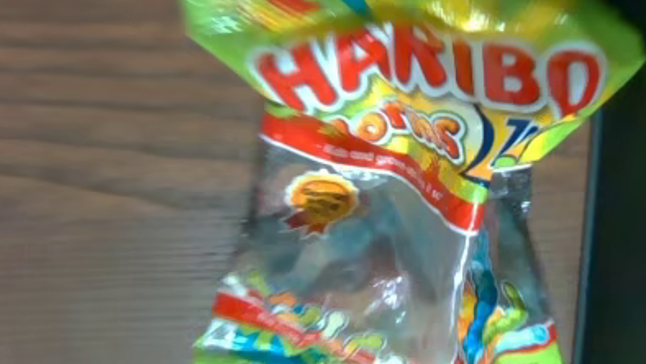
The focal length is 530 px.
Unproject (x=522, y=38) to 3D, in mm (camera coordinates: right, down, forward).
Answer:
(58, -42, 151)

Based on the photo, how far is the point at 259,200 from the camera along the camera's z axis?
208 millimetres

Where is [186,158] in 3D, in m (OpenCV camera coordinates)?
(-0.049, -0.008, 0.207)

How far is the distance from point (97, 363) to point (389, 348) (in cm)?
12.7

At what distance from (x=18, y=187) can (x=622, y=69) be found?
214 millimetres

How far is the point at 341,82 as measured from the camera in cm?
16.3

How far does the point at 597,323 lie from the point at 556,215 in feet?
0.152

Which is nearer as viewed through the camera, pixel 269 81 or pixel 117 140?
pixel 269 81

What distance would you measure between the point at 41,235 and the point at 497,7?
0.601 feet

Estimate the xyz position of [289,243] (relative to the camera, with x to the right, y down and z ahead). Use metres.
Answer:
(-0.011, 0.022, 0.190)

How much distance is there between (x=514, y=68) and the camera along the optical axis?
0.503ft

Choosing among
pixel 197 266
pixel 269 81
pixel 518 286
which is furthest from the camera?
pixel 197 266

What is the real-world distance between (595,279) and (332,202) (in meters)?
0.110

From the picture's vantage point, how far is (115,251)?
8.53 inches

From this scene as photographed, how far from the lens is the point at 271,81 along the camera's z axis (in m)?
0.166

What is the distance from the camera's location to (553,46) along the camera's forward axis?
0.151 meters

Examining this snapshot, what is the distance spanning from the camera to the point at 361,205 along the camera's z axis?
0.606 ft

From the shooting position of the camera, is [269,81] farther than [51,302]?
No

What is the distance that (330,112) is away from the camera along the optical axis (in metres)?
0.170

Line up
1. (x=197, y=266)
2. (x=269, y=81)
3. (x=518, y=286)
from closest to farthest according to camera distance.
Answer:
1. (x=269, y=81)
2. (x=518, y=286)
3. (x=197, y=266)

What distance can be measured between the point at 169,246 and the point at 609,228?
0.168m

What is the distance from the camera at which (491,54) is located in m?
0.153

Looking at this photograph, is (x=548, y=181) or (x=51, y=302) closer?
(x=548, y=181)
